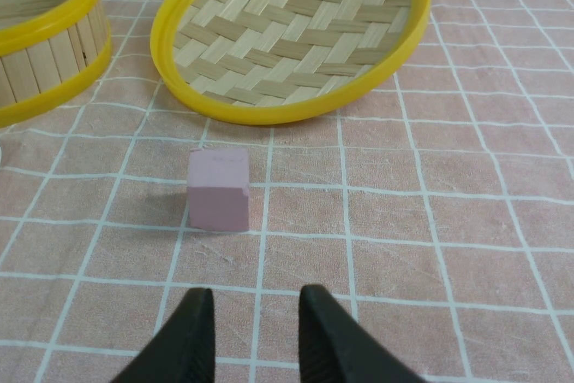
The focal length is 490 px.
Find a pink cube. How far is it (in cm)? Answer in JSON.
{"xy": [219, 188], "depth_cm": 26.5}
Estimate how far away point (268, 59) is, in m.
0.401
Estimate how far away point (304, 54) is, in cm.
39.0
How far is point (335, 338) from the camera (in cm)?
8.9
